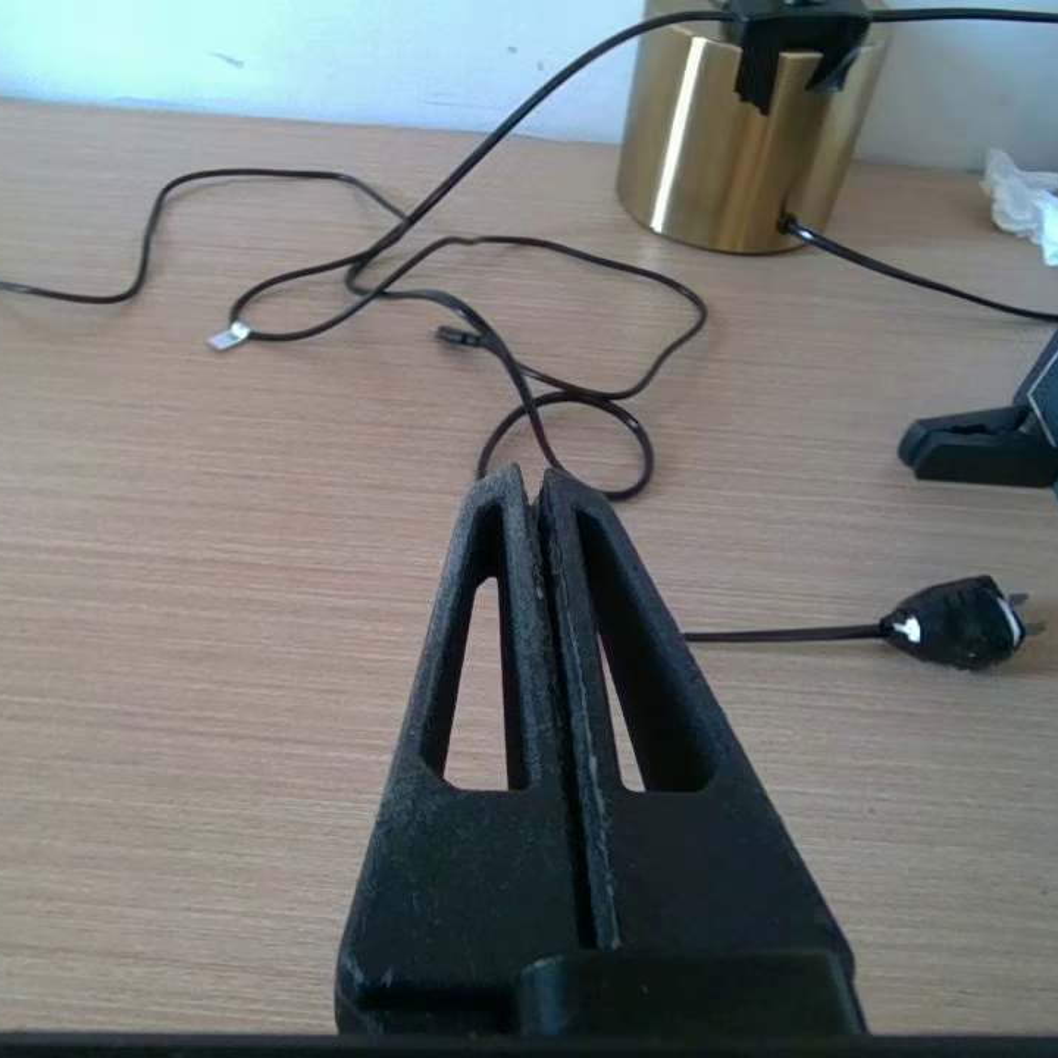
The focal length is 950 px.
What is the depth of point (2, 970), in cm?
24.7
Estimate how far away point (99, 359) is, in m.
0.41
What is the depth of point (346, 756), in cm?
29.3
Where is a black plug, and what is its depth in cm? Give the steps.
Pixel: (955, 626)
Edge pixels: (940, 584), (981, 667)
Apparent span = √((981 - 940)² + (667 - 584)²) = 93 px
Real span ≈ 3.0 cm
Distance from the camera = focal length · real span / apparent span = 950 · 3.0 / 93 = 30.6 cm
